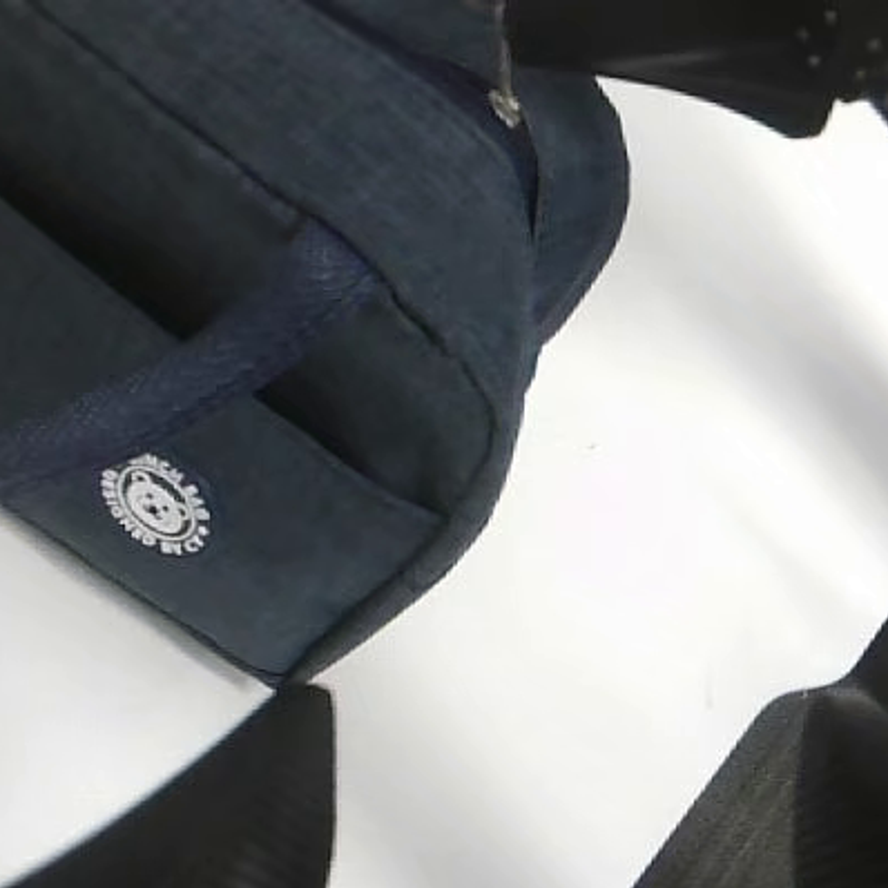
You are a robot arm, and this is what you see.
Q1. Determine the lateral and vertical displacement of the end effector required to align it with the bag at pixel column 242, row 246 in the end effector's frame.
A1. 6.7 centimeters to the left / 4.0 centimeters up

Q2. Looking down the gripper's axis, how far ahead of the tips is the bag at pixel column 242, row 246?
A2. about 12.5 centimeters

